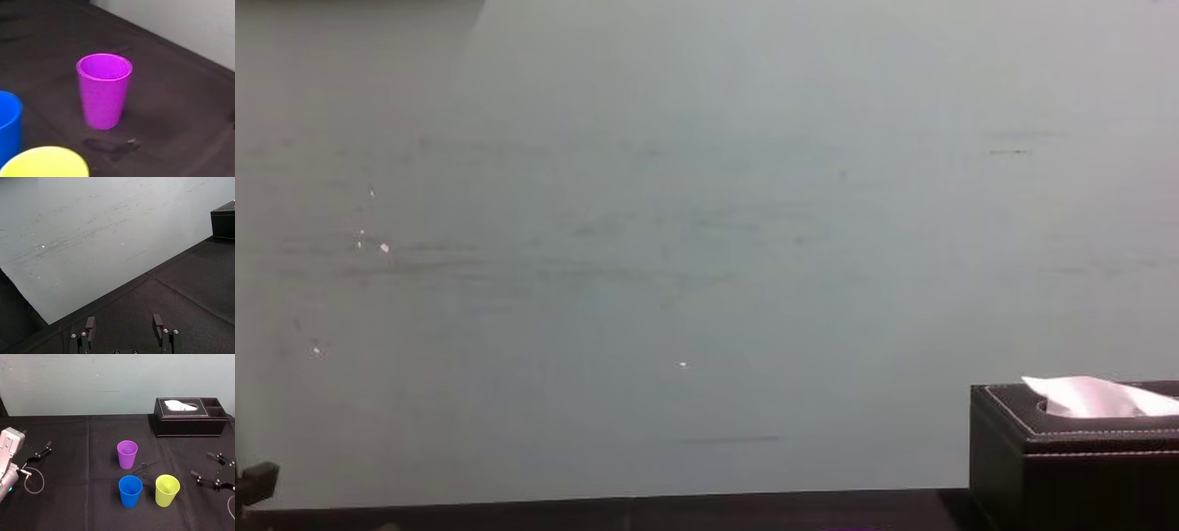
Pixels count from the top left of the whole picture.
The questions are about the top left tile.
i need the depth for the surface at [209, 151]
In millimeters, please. 371mm
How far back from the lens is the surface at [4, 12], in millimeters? 689mm
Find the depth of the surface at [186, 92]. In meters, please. 0.477m
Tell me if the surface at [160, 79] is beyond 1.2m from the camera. no
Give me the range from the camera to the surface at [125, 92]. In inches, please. 14.7in
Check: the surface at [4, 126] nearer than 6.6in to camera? no
